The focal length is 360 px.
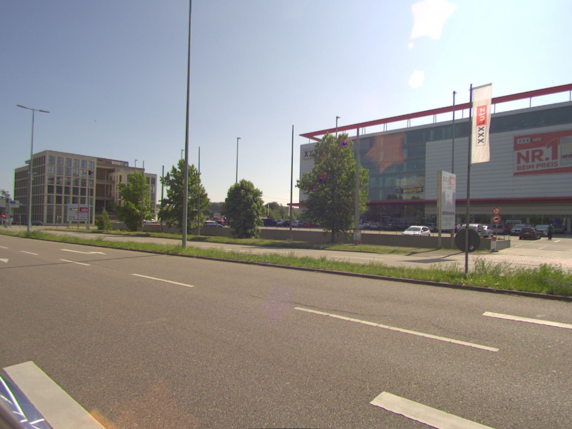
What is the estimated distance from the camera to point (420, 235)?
3463 centimetres

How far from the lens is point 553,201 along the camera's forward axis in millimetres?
64228

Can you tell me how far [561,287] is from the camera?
21.6 feet

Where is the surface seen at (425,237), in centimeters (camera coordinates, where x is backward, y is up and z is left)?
(-3588, -224, -1413)

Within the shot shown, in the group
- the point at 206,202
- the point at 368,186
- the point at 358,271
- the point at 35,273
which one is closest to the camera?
the point at 358,271

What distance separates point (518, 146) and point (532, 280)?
79372 mm

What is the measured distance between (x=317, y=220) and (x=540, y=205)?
6158 centimetres

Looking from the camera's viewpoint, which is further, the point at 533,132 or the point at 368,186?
the point at 533,132

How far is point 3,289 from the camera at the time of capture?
26.1 ft

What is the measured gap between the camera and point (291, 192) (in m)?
35.5

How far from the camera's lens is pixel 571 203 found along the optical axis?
66.8m

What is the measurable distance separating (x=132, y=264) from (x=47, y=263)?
3.18 meters

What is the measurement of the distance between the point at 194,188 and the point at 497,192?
62947mm

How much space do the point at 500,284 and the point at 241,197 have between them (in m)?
34.3

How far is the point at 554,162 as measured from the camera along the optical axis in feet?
226

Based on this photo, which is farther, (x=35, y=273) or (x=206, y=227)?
(x=206, y=227)

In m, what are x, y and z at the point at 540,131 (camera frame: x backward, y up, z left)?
(-70.55, 16.08, -50.75)

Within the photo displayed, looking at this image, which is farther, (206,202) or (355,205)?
(206,202)

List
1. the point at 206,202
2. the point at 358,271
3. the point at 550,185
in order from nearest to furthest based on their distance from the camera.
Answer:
the point at 358,271 → the point at 206,202 → the point at 550,185

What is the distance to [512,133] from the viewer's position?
73720mm

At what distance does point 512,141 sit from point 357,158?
61.0 meters

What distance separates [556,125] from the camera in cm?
6880

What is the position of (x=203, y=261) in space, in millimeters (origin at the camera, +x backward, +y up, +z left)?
(-13125, -1679, 3021)
